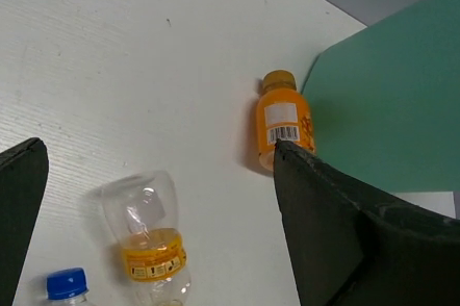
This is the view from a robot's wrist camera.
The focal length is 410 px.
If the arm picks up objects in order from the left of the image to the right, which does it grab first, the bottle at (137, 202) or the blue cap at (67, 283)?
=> The blue cap
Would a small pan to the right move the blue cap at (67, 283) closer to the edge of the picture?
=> Yes
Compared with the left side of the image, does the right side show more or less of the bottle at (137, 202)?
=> Less
